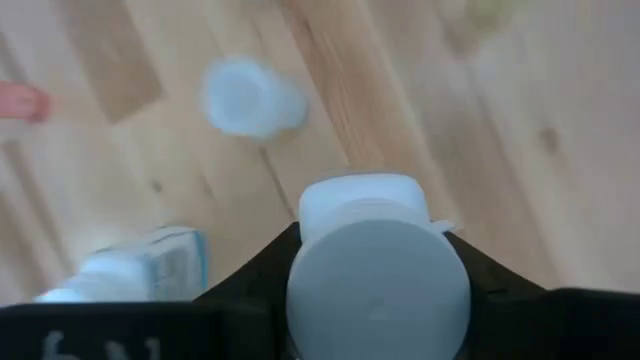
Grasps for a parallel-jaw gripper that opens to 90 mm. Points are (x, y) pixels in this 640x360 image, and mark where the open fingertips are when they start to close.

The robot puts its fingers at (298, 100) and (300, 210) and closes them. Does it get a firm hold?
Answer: No

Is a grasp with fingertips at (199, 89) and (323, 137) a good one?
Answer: Yes

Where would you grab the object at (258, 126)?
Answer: [[243, 169], [283, 37]]

